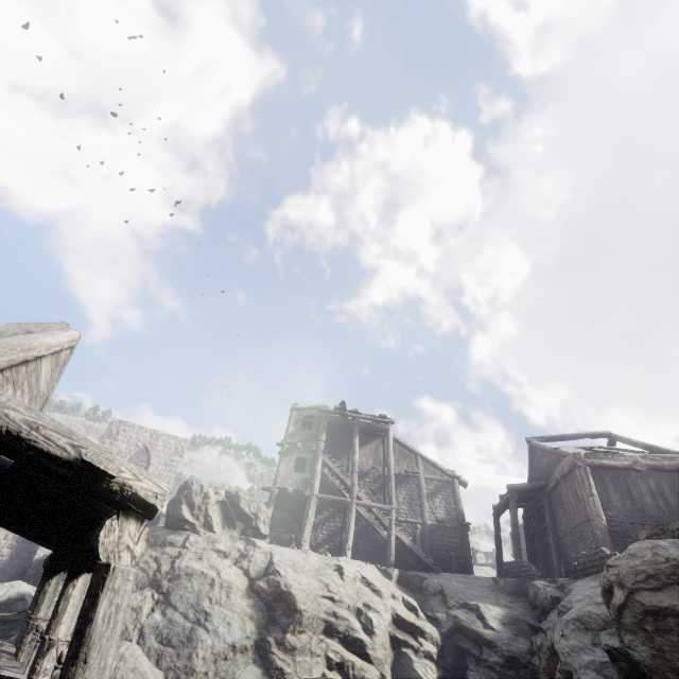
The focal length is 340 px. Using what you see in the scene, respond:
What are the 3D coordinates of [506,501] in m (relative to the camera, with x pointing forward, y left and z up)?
(21.31, -10.49, -10.16)

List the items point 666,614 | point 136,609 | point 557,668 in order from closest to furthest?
point 666,614
point 557,668
point 136,609

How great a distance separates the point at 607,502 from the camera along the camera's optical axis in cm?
1586

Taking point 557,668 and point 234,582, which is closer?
point 557,668

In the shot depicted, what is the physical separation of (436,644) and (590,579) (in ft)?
19.9

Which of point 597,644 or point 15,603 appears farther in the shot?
point 15,603

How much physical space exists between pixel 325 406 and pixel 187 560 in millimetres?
12301

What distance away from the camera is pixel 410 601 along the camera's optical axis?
1391cm

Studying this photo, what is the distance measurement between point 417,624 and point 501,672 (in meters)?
2.94

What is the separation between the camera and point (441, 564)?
20.1m

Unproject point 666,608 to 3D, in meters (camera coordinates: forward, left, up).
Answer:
(6.05, -5.83, -4.79)

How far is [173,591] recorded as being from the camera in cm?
1186

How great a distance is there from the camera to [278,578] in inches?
477

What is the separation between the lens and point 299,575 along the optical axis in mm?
12695

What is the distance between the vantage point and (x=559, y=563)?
1819 centimetres

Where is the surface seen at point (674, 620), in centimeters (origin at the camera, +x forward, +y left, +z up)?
(591, -582, -488)

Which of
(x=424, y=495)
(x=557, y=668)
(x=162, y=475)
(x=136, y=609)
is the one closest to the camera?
(x=557, y=668)

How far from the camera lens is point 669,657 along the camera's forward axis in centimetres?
581

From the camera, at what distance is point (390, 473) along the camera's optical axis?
2100 centimetres

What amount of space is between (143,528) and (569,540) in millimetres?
21283

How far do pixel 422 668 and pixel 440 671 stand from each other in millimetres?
864

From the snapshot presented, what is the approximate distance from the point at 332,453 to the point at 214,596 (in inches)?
496
